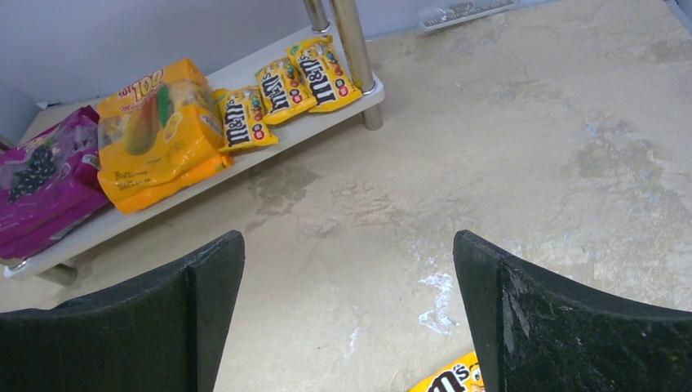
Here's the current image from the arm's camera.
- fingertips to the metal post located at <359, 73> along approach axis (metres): 0.284
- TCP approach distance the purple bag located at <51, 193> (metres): 0.158
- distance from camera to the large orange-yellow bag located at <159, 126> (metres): 0.402
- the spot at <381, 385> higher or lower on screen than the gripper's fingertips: lower
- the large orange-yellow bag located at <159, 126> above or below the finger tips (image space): above
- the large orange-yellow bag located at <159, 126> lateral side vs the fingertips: left
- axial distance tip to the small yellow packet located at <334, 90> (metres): 0.281
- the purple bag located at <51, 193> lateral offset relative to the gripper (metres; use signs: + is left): 0.319
